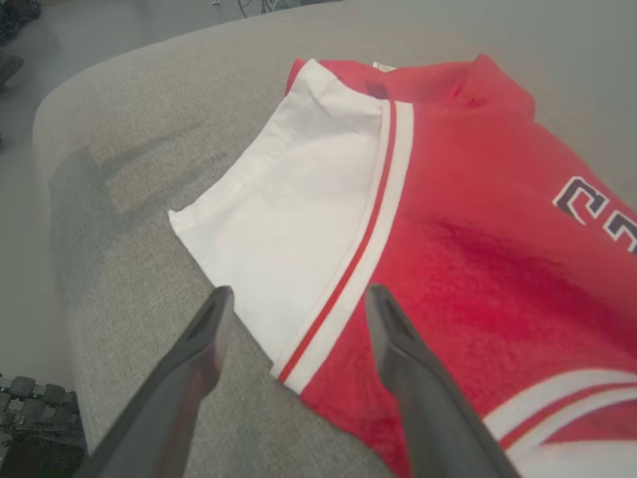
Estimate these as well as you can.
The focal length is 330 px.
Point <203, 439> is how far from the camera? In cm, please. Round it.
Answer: approx. 14 cm
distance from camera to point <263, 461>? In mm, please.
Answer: approx. 130 mm
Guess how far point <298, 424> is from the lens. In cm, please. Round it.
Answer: approx. 14 cm
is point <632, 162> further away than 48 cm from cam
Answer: no
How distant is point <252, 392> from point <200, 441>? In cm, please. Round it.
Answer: approx. 3 cm
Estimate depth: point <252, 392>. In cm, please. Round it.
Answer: approx. 15 cm
